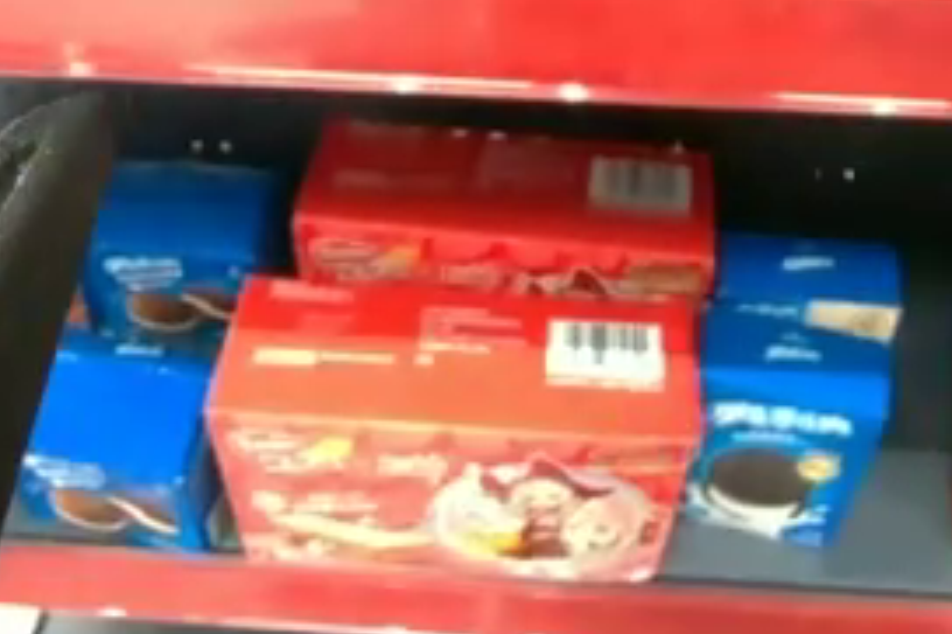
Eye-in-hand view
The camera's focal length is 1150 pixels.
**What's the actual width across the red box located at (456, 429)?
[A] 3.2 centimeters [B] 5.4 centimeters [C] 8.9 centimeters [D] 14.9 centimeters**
D

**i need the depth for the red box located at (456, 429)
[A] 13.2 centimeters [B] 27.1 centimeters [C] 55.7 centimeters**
C

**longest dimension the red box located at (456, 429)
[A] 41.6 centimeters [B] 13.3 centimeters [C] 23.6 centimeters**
C

